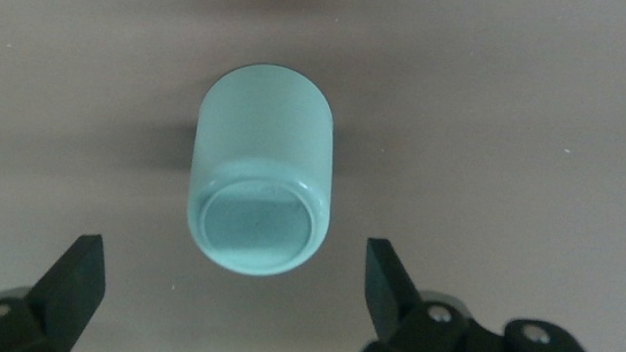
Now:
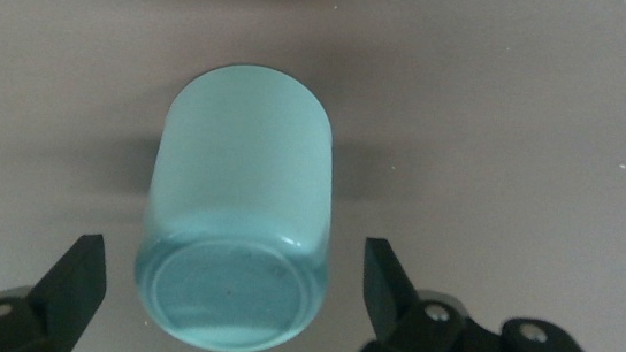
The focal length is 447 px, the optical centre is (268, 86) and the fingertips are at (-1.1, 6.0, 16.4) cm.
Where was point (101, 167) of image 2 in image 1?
[146, 146]
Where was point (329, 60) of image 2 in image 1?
[332, 61]
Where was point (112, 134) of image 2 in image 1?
[156, 118]
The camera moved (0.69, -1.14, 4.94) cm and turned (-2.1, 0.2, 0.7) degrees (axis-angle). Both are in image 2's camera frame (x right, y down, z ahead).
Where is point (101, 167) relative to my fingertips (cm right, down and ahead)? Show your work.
Match in image 1: (146, 146)
Lens distortion: small
With the camera's turn undone = (146, 146) rotated by (2.1, -0.2, -0.7) degrees = (145, 131)
Shift in x = 145 - 101 = 44 px
Pixels from centre = 145 - 268 = -123 px
Depth = (focal length × move right - pixels from centre × move ahead) / shift = (447 × 0.69 - (-123) × 4.94) / 44 = (308.43 - (-607.62)) / 44 = 916.05 / 44 = 20.8 cm
Right of the camera = (x - centre x) × depth / focal length = (101 - 268) × 20.8 / 447 = -7.8 cm
Down from the camera = (y - centre y) × depth / focal length = (167 - 86) × 20.8 / 447 = 3.8 cm
Offset = (right, down, depth) - fingertips = (-7.8, 3.8, 20.8) - (-1.1, 6.0, 16.4) = (-6.7, -2.2, 4.4) cm
Between the fingers? no
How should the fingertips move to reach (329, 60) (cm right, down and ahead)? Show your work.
Match in image 1: (332, 61)
Lens distortion: small
With the camera's turn undone = (332, 61) rotated by (2.1, -0.2, -0.7) degrees = (330, 44)
Shift in y = 44 - 60 = -16 px
Pixels from centre = 44 - 86 = -42 px
Depth = (focal length × move down - pixels from centre × move ahead) / shift = (447 × (-1.14) - (-42) × 4.94) / (-16) = (-509.58 - (-207.48)) / (-16) = -302.1 / (-16) = 18.9 cm
Right of the camera = (x - centre x) × depth / focal length = (329 - 268) × 18.9 / 447 = 2.6 cm
Down from the camera = (y - centre y) × depth / focal length = (60 - 86) × 18.9 / 447 = -1.1 cm
Offset = (right, down, depth) - fingertips = (2.6, -1.1, 18.9) - (-1.1, 6.0, 16.4) = (3.7, -7.1, 2.5) cm
Between the fingers? no
